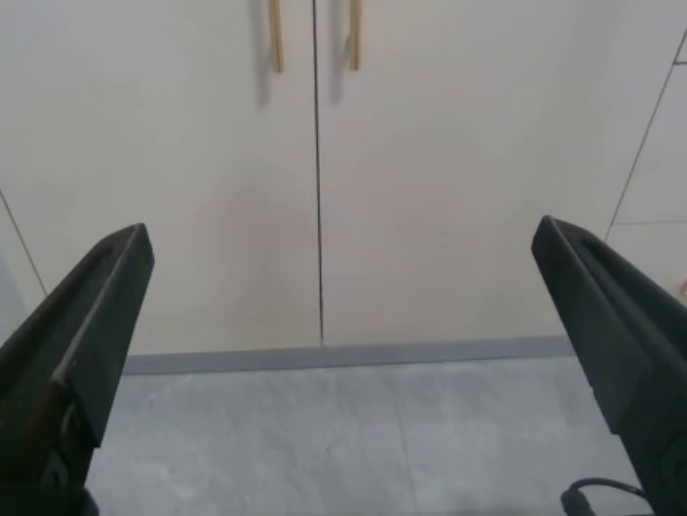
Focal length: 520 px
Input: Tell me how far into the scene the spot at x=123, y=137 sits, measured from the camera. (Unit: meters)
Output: 0.597m
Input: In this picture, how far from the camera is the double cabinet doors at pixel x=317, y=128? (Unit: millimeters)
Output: 615mm
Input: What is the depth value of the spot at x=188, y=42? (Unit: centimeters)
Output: 53.8cm
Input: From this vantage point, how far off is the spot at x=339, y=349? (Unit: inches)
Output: 36.7in
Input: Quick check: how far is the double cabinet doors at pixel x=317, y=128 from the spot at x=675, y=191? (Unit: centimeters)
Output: 49.9cm
